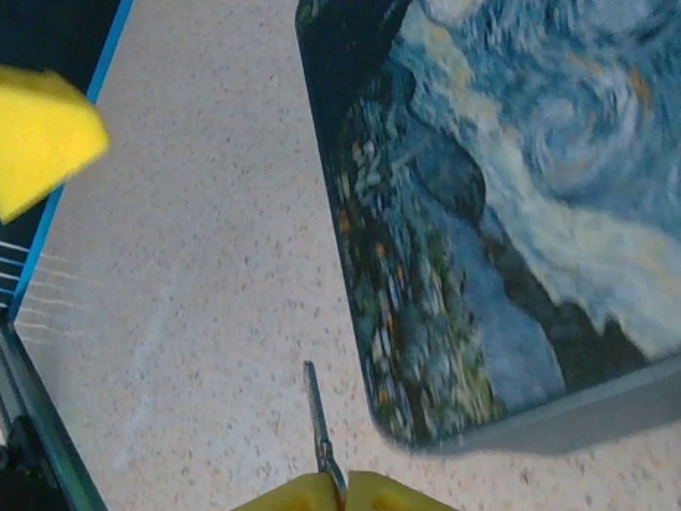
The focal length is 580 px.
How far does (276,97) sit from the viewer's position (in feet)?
1.17

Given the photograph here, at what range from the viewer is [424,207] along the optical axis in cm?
14.5

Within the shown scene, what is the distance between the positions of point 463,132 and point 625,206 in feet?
0.15

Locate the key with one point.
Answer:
[320,439]

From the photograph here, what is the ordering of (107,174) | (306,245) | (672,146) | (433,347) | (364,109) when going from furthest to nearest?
(107,174) → (306,245) → (364,109) → (433,347) → (672,146)

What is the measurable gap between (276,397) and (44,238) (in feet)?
1.51

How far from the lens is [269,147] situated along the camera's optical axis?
13.62 inches

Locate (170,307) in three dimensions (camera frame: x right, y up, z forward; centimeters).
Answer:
(-11.3, -3.5, 38.0)

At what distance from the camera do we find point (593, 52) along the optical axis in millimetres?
123

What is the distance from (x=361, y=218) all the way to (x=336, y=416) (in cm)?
12.0

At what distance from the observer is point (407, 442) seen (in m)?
0.13

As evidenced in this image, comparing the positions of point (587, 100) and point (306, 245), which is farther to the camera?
point (306, 245)

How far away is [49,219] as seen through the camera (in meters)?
0.67

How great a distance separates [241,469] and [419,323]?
187 millimetres

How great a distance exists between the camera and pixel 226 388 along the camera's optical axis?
31.1cm

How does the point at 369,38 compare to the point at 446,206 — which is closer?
the point at 446,206

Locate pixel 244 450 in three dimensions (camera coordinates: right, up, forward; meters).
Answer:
(-0.049, -0.099, 0.286)

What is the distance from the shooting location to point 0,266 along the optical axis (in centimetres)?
67.6
